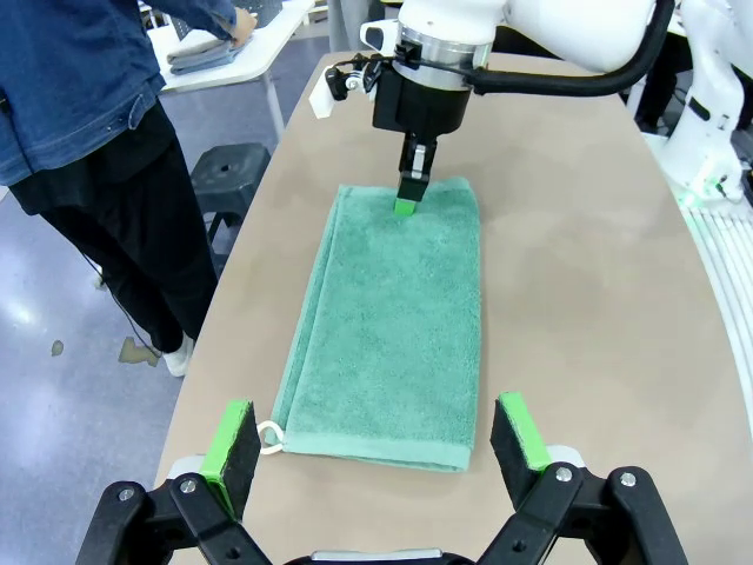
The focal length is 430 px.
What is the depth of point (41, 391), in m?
1.372
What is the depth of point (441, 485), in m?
0.326
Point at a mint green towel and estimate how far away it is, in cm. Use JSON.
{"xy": [380, 387], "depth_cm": 38.2}
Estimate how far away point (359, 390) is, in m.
0.383
